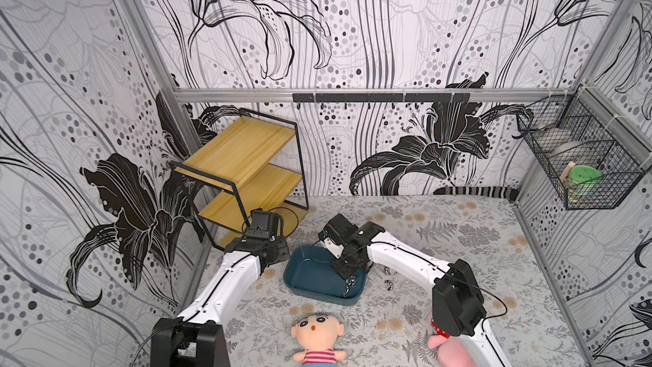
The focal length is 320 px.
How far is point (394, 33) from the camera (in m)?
0.829
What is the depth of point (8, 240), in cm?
51.2
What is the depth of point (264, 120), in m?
0.952
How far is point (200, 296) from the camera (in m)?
0.500
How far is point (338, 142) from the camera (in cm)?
109.3
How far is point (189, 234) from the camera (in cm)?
107.5
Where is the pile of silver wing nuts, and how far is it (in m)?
(350, 282), 0.987 m
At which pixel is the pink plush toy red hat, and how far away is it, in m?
(454, 354), 0.781 m
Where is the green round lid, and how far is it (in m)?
(579, 173), 0.814 m
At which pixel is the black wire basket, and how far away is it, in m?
(592, 162), 0.828 m
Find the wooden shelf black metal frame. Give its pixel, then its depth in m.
(242, 169), 0.827 m
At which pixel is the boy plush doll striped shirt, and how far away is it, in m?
(317, 333), 0.816 m
